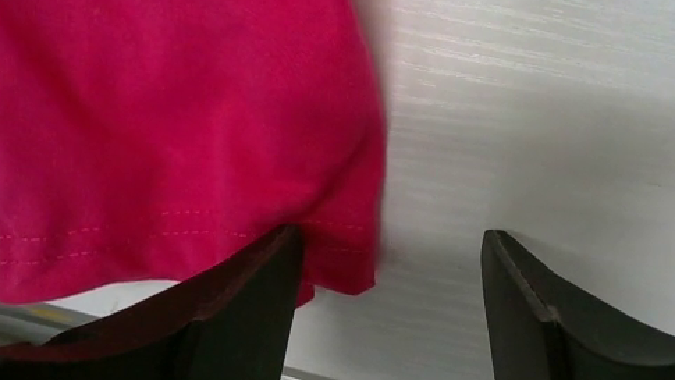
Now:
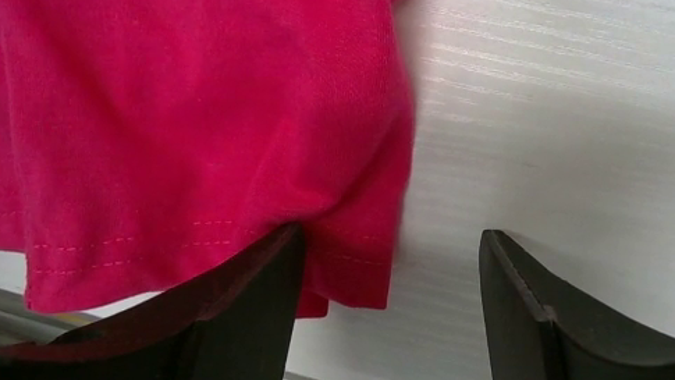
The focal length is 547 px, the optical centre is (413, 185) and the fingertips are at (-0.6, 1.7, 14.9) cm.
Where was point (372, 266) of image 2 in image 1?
[354, 254]
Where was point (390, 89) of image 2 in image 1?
[353, 70]
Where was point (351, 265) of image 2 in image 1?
[334, 254]
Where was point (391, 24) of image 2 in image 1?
[348, 3]
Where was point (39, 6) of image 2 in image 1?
out of view
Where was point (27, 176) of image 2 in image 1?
out of view
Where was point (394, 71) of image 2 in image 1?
[356, 52]
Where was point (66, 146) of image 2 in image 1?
[27, 136]
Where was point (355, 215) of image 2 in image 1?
[337, 206]
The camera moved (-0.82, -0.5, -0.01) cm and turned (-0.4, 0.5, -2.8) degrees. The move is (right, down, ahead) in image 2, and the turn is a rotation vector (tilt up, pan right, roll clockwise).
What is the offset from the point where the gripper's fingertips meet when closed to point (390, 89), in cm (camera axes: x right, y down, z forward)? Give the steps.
Match in image 1: (353, 70)
Lens distortion: small
Corrected for the turn = (353, 70) rotated by (0.4, -0.5, 2.8) degrees = (354, 63)
Disparity in x = 354 - 390 = -36 px
Pixels from centre = 354 - 413 = -59 px
Depth = (focal length * move right - pixels from centre * move ahead) / disparity = (547 * (-0.82) - (-59) * (-0.01)) / (-36) = (-448.54 - 0.59) / (-36) = -449.13 / (-36) = 12.5 cm
Right of the camera = (x - centre x) * depth / focal length = (390 - 413) * 12.5 / 547 = -0.5 cm
Down from the camera = (y - centre y) * depth / focal length = (89 - 185) * 12.5 / 547 = -2.2 cm
From the fingertips = (right, down, depth) - fingertips = (-0.5, -2.2, 12.5) - (-0.6, 1.7, 14.9) = (0.1, -3.9, -2.4) cm
Between the fingers? no
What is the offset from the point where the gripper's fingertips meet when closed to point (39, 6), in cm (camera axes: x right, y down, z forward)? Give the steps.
Match in image 1: out of view, so can't triangulate
Depth by eye ~ 14.4 cm
Right of the camera ~ -10.0 cm
Down from the camera ~ -4.8 cm
From the fingertips = (right, down, depth) - fingertips = (-10.0, -4.8, 14.4) - (-0.6, 1.7, 14.9) = (-9.4, -6.5, -0.5) cm
Between the fingers? no
